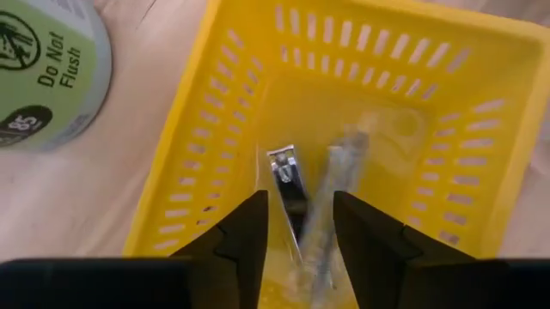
<question>How far am I from the nail clipper @ (x=288, y=175), measured at the fingertips? No need to be exact. Spell it out.</question>
<answer>Three centimetres</answer>
<question>In this picture, the yellow basket @ (x=388, y=129) is left of the gripper or right?</question>
<answer>Right</answer>
<question>Does pointing the jaws straight at the yellow basket @ (x=388, y=129) require an upward or a downward shift in the gripper camera image?</question>
<answer>Up</answer>
